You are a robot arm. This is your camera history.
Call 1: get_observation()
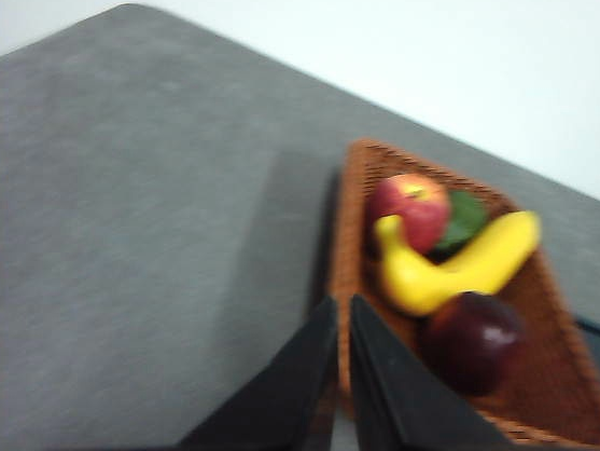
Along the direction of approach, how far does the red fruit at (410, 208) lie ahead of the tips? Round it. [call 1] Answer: 25 cm.
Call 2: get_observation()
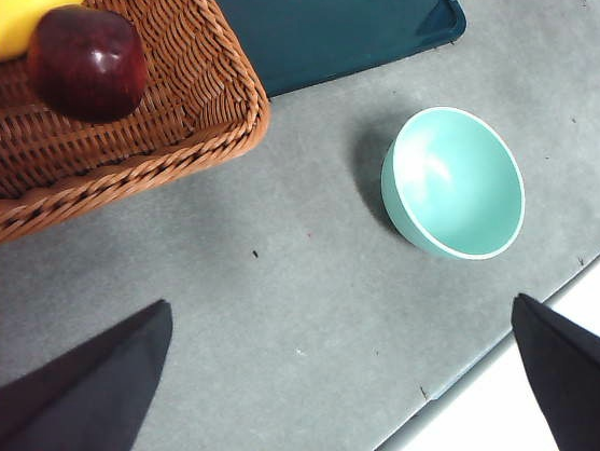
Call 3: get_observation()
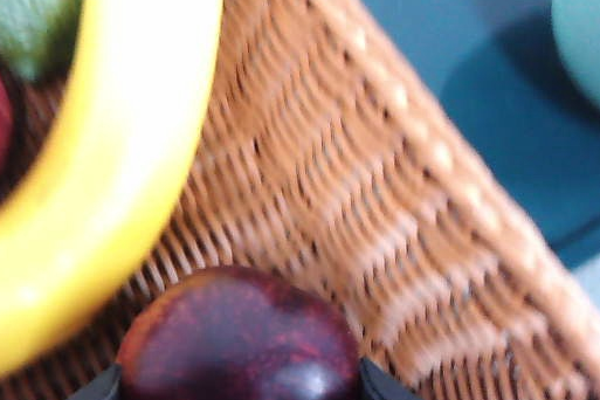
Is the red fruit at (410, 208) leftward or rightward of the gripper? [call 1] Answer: Right.
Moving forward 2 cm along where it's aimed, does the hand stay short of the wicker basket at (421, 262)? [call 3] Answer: Yes.
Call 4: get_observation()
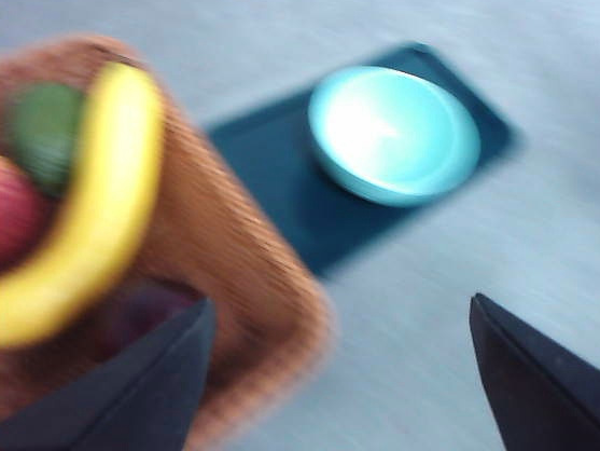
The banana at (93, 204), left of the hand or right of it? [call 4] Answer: Left.
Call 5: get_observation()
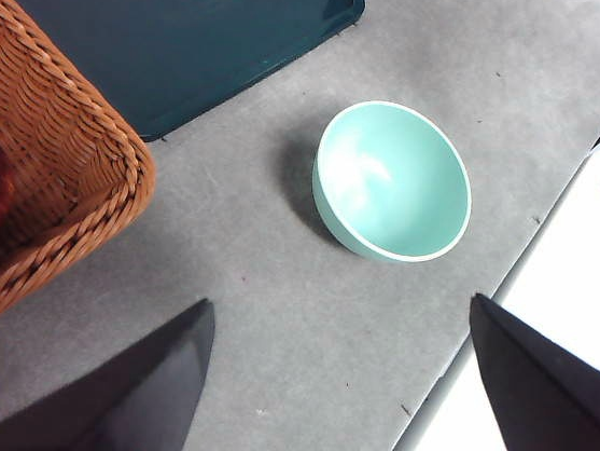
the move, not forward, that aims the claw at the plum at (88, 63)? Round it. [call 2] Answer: Left by 14 cm, then up by 4 cm.
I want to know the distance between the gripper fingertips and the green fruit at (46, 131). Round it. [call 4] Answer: 27 cm.
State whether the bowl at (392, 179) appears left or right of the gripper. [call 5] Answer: Right.
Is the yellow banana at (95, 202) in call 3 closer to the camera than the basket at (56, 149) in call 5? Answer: Yes.
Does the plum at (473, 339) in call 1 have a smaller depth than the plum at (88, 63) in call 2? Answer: No.
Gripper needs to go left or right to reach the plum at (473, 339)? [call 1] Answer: Right.
